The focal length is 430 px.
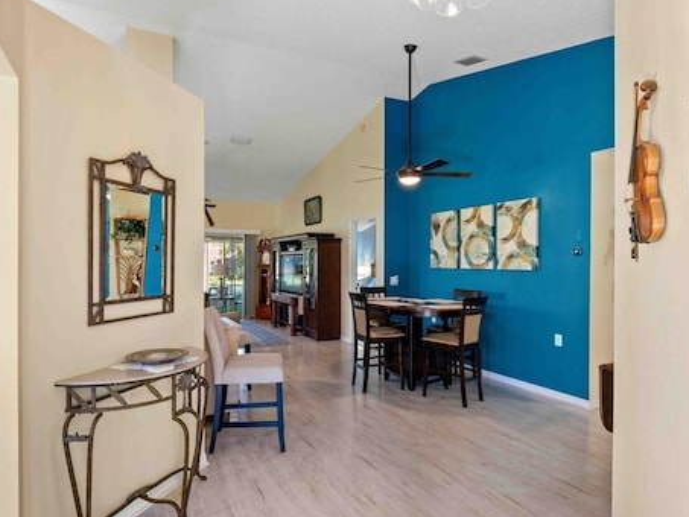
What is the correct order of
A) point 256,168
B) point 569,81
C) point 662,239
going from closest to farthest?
1. point 662,239
2. point 569,81
3. point 256,168

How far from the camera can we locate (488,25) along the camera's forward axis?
4.07 m

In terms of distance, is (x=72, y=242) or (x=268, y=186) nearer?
(x=72, y=242)

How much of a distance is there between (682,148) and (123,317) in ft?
7.82

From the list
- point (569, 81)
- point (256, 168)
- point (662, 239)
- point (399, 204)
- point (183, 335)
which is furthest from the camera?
point (256, 168)

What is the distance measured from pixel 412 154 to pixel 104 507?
5.56m

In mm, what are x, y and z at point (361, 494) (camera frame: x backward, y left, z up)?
(-2458, -87, -1344)

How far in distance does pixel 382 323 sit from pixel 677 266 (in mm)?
3629

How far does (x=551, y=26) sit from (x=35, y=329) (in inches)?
178

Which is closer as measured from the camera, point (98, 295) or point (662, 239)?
point (662, 239)

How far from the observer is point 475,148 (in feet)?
17.5

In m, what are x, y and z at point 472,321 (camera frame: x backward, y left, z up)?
(-4.16, -1.19, -0.59)

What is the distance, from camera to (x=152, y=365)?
6.49 ft

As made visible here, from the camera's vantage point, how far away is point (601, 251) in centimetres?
408

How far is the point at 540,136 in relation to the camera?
180 inches

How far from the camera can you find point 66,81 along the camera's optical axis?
1.83m

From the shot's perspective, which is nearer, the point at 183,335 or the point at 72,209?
the point at 72,209

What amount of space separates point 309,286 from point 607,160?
15.8ft

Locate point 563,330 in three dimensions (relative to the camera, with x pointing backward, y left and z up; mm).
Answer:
(-4328, -2096, -698)

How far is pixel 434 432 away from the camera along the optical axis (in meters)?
3.41

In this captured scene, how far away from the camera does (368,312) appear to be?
4.55 meters

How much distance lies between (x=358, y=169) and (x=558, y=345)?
3.92m

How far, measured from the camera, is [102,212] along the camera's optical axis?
77.8 inches
